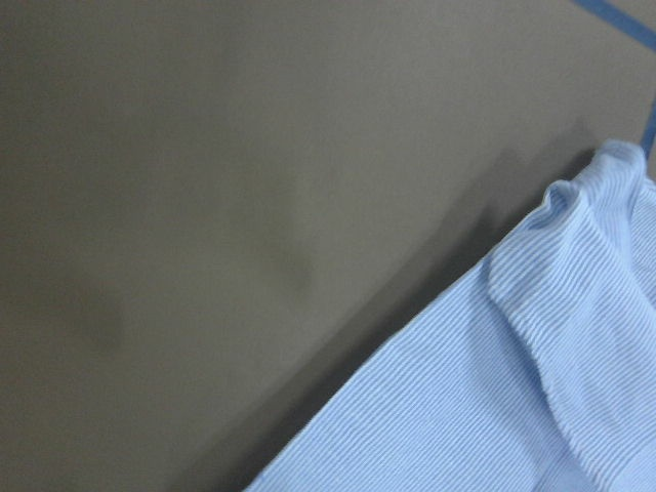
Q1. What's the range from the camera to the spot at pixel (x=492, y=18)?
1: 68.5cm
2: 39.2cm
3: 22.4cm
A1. 3

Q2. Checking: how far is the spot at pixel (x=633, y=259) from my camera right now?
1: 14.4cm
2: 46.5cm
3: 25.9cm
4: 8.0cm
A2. 3

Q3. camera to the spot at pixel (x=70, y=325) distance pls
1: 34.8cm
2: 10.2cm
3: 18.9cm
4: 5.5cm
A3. 3

